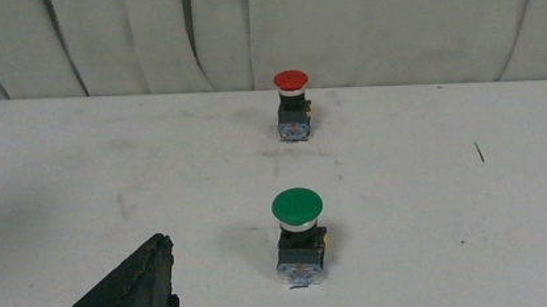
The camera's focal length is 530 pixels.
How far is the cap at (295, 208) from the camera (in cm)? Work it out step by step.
True size ≈ 3.6 cm
Edges: (275, 198), (316, 218)
Apparent size = √((316 - 275)² + (218 - 198)²) = 46 px
Depth = focal length · true size / apparent size = 530 · 3.6 / 46 = 41.5 cm
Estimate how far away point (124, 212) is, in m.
0.517
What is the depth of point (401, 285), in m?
0.430
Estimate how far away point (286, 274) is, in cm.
42.2
